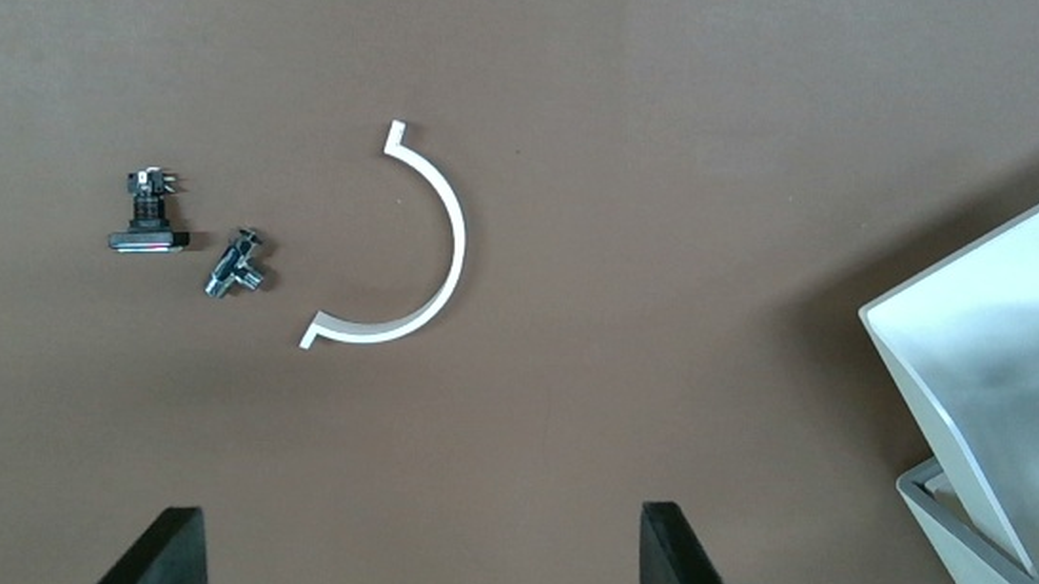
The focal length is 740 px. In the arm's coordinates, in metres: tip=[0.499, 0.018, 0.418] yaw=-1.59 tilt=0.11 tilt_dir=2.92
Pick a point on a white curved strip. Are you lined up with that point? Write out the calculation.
White curved strip: at (459, 240)
Where the gripper would land: (473, 214)
Error right in the picture ≈ -0.011 m
Error up in the picture ≈ -0.018 m
Picture right, in the arm's axes = (cos(yaw), sin(yaw)) = (cos(-1.59), sin(-1.59)) = (-0.019, -1.000)
Picture up, in the arm's axes = (-sin(yaw), cos(yaw)) = (1.000, -0.019)
Move = error right × picture right + error up × picture up = -0.011 × (-0.019, -1.000) + (-0.018) × (1.000, -0.019) = (-0.018, 0.011) m
Target = tip + move = (0.499, 0.018) + (-0.018, 0.011) = (0.481, 0.029) m
Length of the move = √((-0.018)² + 0.011²) = 0.021 m
Lined up (within 0.02 m)? 0.021 ≥ 0.02, so no
